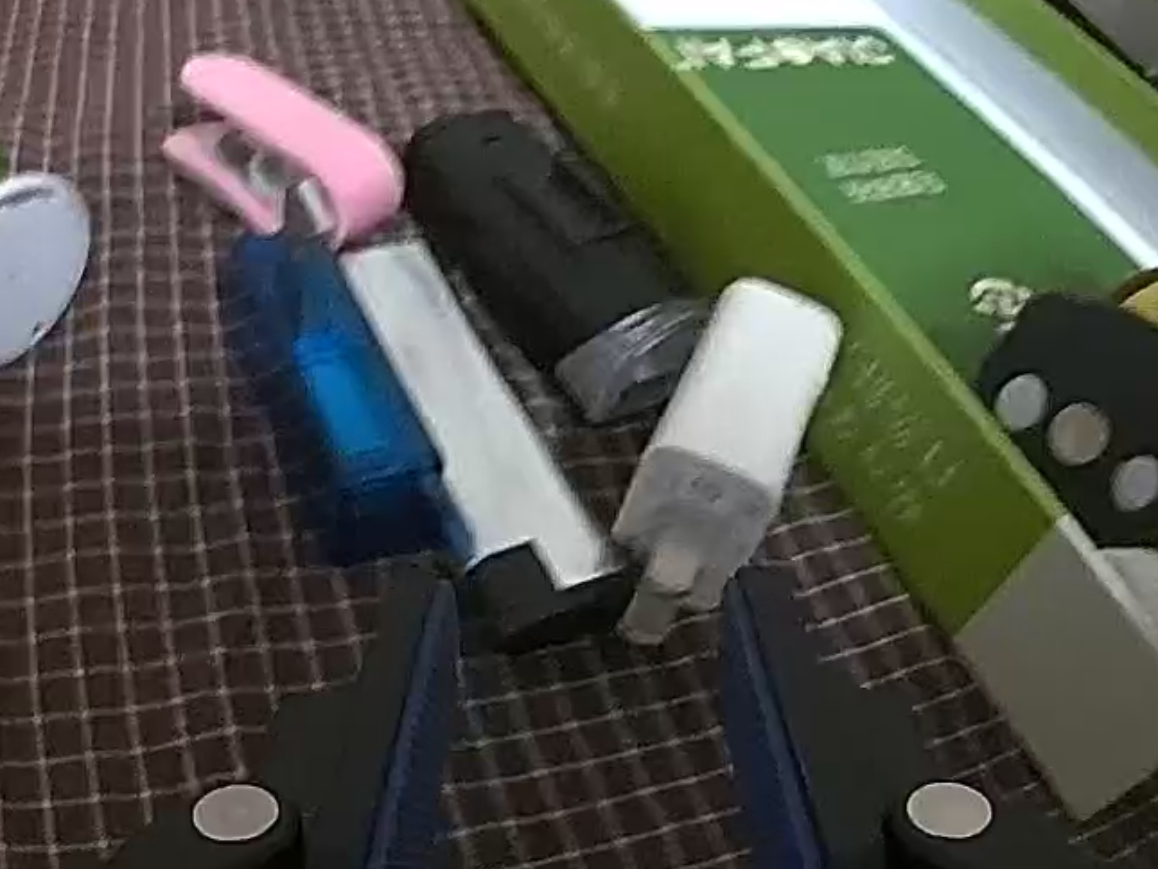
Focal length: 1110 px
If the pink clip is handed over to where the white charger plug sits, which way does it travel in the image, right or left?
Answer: right
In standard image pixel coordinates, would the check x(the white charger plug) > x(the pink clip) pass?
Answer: yes
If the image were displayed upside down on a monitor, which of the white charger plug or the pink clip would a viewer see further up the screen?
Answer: the white charger plug
